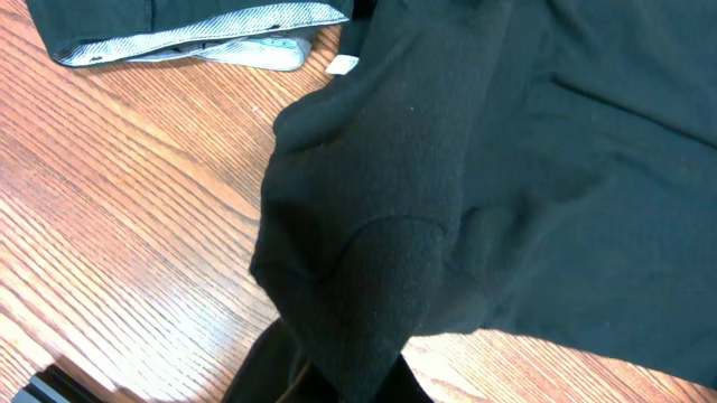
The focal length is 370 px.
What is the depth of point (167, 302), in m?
0.308
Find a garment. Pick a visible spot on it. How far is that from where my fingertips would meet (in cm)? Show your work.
Where the fingertips would meet: at (356, 331), depth ≈ 9.5 cm
Garment: at (250, 33), depth ≈ 26.6 cm
Forward = object depth − fingertip depth = 26.6 − 9.5 = 17.1 cm
Right of the fingertips ≈ -7.9 cm
Down from the fingertips ≈ -15.9 cm
Total distance = √(forward² + right² + down²) = √(17.1² + (-7.9)² + (-15.9)²) = 24.7 cm
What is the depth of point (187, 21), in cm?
26.1
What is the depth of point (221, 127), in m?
0.316
